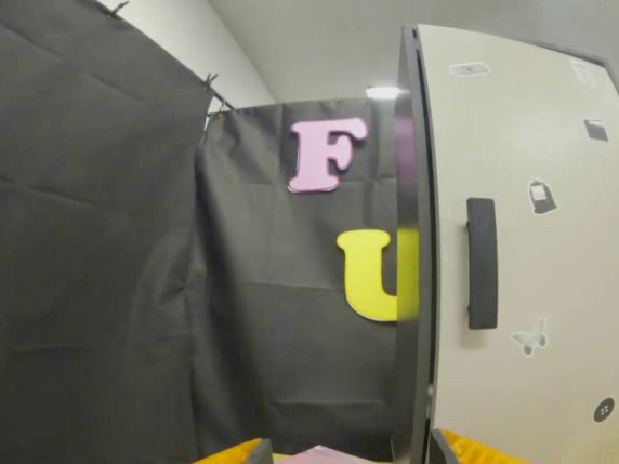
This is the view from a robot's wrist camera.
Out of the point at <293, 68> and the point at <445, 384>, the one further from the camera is the point at <293, 68>.
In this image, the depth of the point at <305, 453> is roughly 2.0 feet.
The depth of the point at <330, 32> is 8.8 feet.
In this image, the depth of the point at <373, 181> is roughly 3.9 feet.
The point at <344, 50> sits 9.5 feet from the camera.
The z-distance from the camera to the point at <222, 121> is 4.7 feet.
